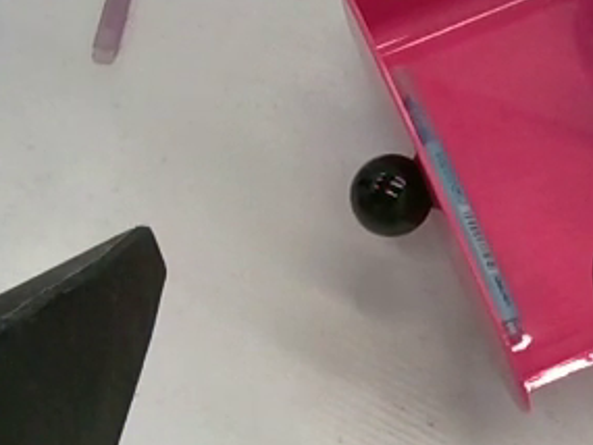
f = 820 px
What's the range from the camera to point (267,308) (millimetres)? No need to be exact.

The camera is 367 millimetres from point (267,308).

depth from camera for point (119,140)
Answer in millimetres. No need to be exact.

The depth is 408 millimetres.

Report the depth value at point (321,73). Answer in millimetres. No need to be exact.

Around 414 millimetres.

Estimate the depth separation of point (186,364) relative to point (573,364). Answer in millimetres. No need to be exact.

108 millimetres behind.

